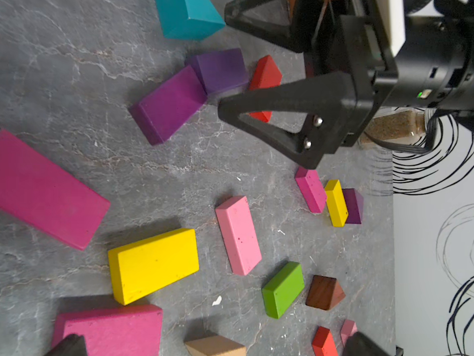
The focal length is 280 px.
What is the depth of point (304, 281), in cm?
34.8
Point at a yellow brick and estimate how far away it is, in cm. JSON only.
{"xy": [148, 263], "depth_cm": 17.3}
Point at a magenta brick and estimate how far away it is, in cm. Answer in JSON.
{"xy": [173, 103], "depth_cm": 19.2}
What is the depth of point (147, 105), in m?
0.177
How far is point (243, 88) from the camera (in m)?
0.275
